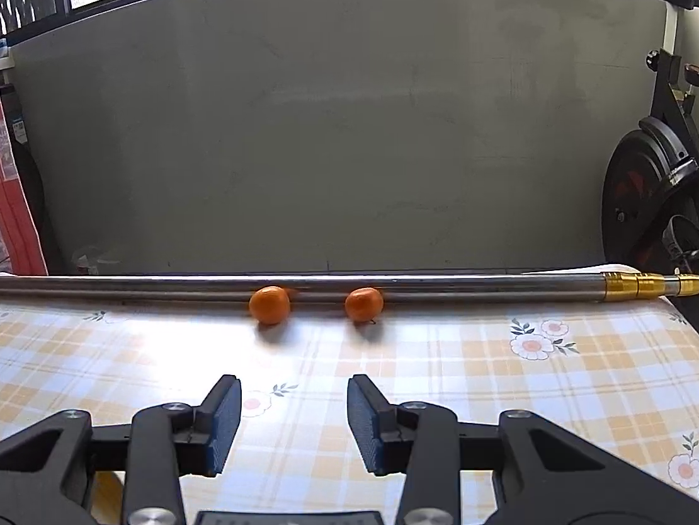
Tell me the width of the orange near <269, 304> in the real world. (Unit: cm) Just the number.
3.8
